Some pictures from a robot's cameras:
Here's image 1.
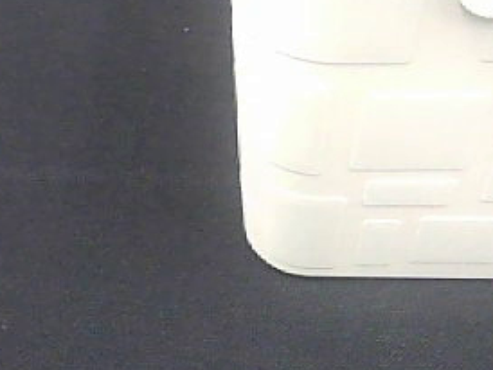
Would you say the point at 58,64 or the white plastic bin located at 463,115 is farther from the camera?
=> point at 58,64
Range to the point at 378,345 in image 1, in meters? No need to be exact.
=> 0.41
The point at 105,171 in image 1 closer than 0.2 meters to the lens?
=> no
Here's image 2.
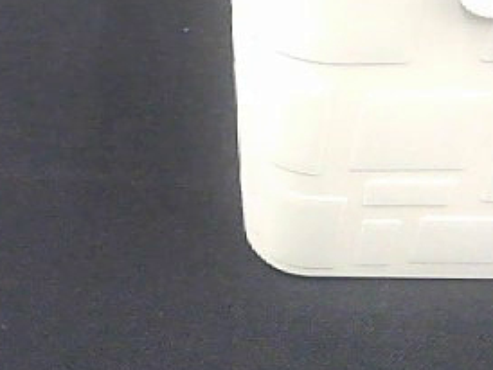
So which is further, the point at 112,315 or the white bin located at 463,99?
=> point at 112,315
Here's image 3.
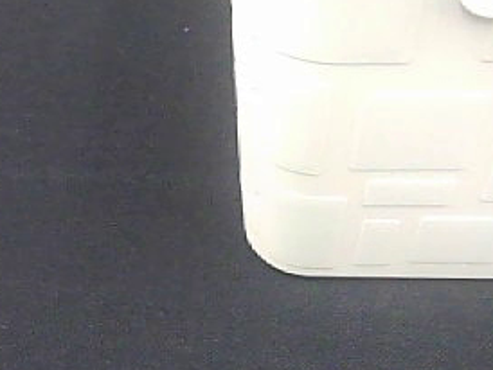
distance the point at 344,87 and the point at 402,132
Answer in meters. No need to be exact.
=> 0.03
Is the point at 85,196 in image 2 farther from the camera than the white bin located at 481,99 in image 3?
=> yes
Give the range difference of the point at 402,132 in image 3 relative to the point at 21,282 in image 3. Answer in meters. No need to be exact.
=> -0.07
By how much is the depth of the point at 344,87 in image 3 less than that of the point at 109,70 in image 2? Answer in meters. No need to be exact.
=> 0.20
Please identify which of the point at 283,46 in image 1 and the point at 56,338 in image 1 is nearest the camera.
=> point at 283,46 in image 1
